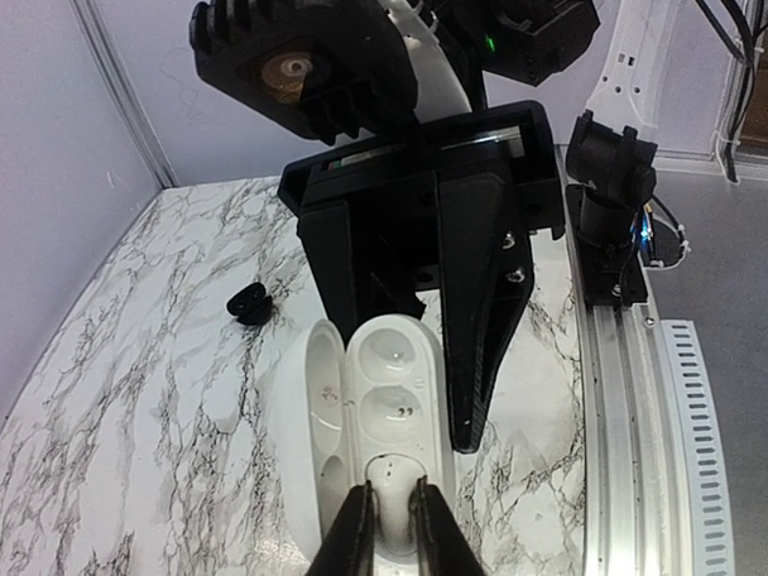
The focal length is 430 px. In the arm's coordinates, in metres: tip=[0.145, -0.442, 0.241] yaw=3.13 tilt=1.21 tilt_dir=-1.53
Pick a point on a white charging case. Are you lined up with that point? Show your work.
White charging case: pixel (372, 406)
Spot straight below the gripper: (395, 503)
Error right in the picture ≈ -0.004 m
Error up in the picture ≈ 0.025 m
Picture right, in the arm's axes = (cos(yaw), sin(yaw)) = (cos(3.13), sin(3.13)) = (-1.000, 0.012)
Picture up, in the arm's axes = (-sin(yaw), cos(yaw)) = (-0.012, -1.000)
Move = error right × picture right + error up × picture up = -0.004 × (-1.000, 0.012) + 0.025 × (-0.012, -1.000) = (0.004, -0.025) m
Target = tip + move = (0.145, -0.442) + (0.004, -0.025) = (0.149, -0.467) m
Distance to move = √(0.004² + (-0.025)²) = 0.025 m
Lined up (within 0.02 m)? 0.025 ≥ 0.02, so no
